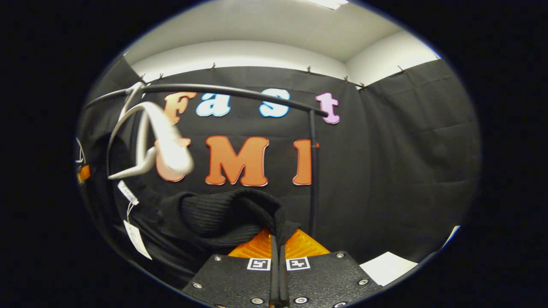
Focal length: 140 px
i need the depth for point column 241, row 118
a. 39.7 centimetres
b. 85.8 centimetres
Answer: b
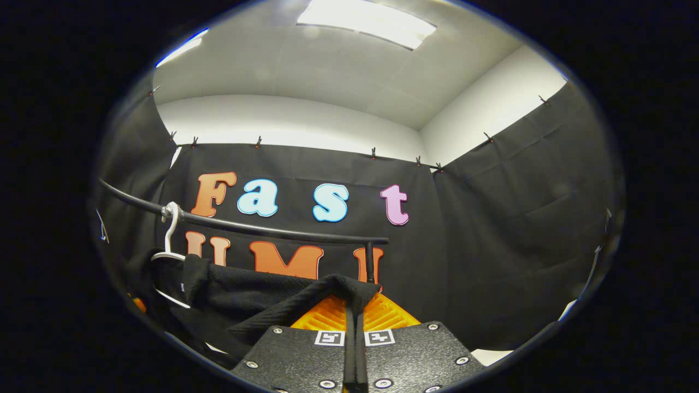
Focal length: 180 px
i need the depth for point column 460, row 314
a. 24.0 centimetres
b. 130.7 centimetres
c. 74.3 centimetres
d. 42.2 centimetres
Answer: c
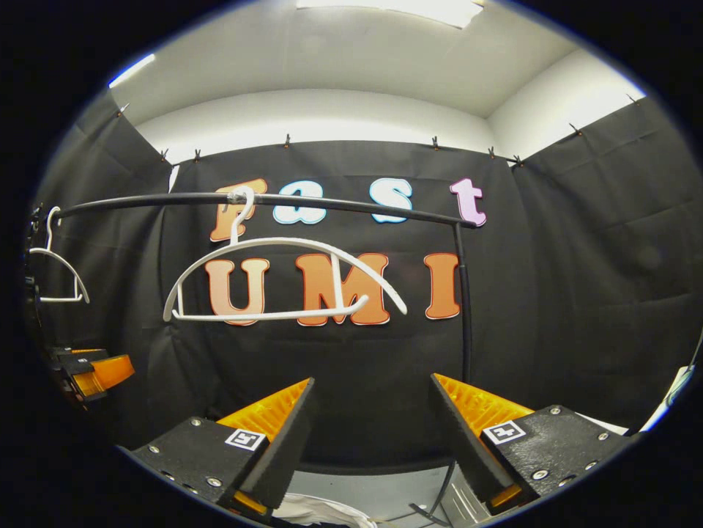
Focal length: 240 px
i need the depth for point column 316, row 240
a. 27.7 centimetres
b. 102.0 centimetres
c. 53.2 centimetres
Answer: b
